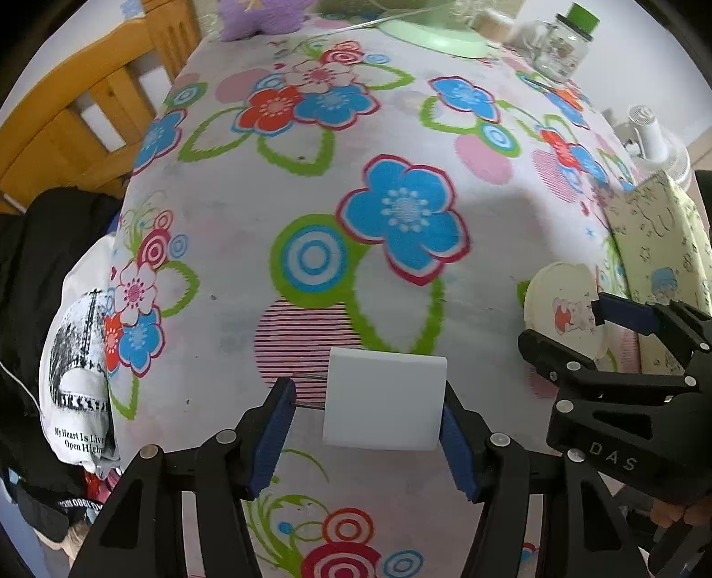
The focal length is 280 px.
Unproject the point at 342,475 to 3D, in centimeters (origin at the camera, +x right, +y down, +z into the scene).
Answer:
(-0.8, 9.8, 12.3)

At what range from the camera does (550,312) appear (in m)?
0.127

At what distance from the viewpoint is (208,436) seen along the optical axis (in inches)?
4.82

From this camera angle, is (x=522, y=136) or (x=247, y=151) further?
(x=522, y=136)

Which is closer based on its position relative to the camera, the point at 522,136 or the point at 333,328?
the point at 333,328

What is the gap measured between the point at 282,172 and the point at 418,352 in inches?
5.64

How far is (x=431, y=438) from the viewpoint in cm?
9.0

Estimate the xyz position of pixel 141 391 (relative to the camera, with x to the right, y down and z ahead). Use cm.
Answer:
(-13.3, 6.0, 12.4)

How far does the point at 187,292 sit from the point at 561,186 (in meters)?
0.316

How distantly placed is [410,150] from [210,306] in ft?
0.568

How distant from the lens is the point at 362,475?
0.124 m

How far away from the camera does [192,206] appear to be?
0.161 metres

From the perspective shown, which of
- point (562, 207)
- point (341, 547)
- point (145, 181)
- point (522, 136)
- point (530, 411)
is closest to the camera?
point (341, 547)

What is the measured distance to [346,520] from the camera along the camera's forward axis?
115mm

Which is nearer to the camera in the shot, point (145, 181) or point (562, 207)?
point (145, 181)

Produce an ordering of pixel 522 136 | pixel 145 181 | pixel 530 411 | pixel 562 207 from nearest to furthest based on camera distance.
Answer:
1. pixel 530 411
2. pixel 145 181
3. pixel 562 207
4. pixel 522 136

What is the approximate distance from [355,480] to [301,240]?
0.455ft

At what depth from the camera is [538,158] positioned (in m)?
0.205

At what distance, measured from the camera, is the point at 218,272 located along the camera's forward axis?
149 millimetres

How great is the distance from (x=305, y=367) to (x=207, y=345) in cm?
5.8

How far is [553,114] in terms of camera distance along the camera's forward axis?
0.244 meters

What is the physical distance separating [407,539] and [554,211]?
268 millimetres

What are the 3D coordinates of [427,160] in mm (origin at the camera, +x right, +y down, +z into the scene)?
(52, -95, 185)
